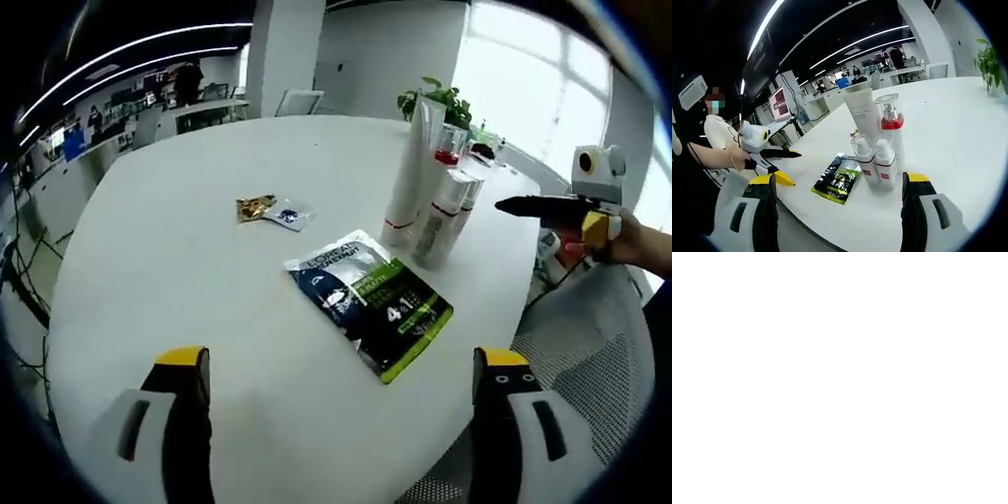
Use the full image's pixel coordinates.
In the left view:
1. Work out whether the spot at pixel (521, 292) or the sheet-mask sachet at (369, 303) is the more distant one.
spot at pixel (521, 292)
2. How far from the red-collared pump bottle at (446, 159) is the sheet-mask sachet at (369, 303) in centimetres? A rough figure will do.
19
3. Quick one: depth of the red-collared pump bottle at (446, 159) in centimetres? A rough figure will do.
23
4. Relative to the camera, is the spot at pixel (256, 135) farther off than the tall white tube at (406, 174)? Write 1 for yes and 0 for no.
1
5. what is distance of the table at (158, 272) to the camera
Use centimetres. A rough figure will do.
20
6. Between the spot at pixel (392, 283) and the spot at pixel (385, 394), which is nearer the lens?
spot at pixel (385, 394)
